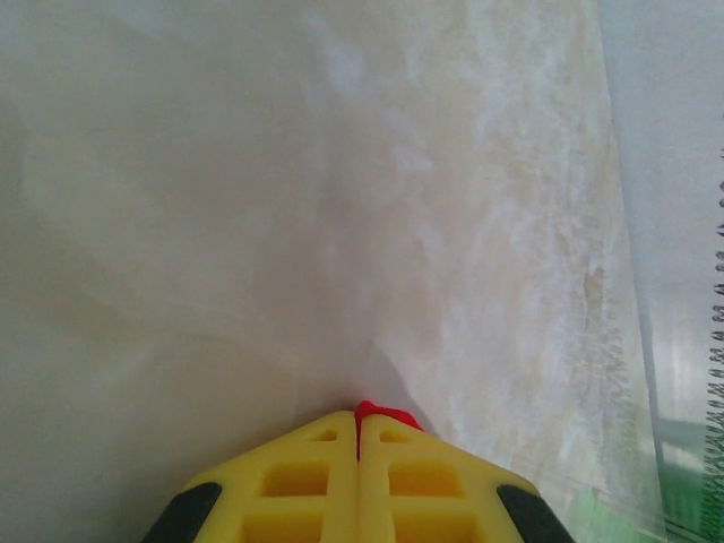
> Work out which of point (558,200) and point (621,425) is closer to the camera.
Point (558,200) is in front.
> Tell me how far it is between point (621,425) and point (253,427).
My estimate is 0.324 metres.
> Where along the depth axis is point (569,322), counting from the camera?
0.200 metres or so.
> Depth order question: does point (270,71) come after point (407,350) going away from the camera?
No
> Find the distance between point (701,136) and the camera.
I'd estimate 0.230 metres.
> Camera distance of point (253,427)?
Around 0.081 metres.
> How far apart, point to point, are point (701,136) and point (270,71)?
Around 0.254 metres, point to point.
